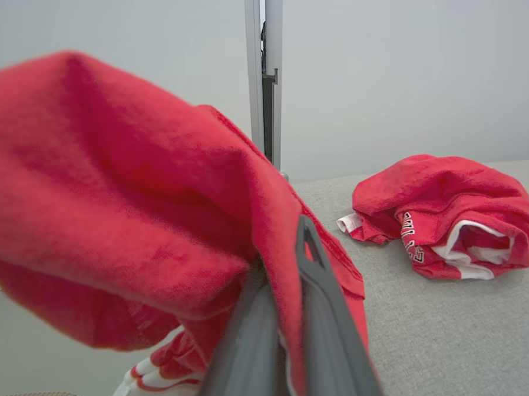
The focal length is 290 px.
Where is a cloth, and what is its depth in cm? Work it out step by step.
Location: (443, 203)
Edges: (419, 272), (478, 163)
Size in the image = √((478 − 419)² + (272 − 163)²) = 124 px
Real size ≈ 11.5 cm
Depth = focal length × real size ÷ size in the image = 290 × 11.5 ÷ 124 = 26.9 cm
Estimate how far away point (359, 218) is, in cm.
35.3
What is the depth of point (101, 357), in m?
0.587
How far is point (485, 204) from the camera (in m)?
0.239
